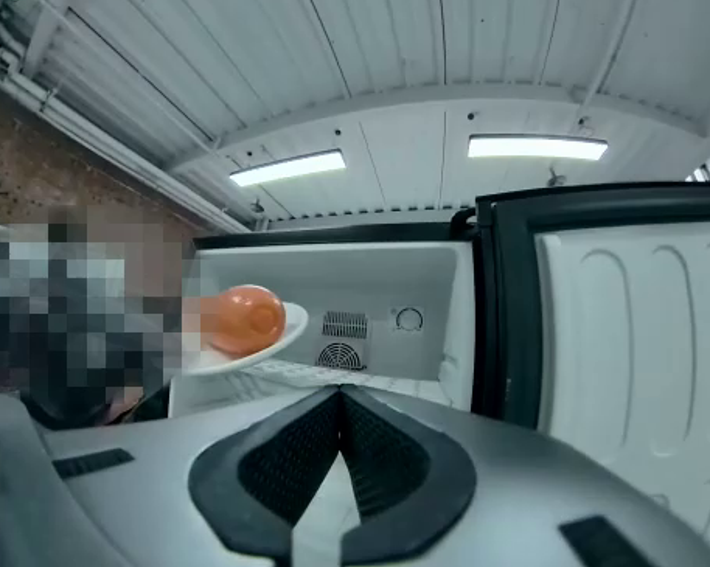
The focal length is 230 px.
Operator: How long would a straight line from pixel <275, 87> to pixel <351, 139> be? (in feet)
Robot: 3 feet.
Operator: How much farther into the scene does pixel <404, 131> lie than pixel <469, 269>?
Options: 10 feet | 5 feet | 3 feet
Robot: 5 feet
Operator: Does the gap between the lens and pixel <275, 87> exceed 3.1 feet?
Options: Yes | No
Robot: Yes
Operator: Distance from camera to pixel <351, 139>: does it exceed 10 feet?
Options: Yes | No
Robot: No
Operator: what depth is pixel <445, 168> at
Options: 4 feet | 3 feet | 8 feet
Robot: 8 feet
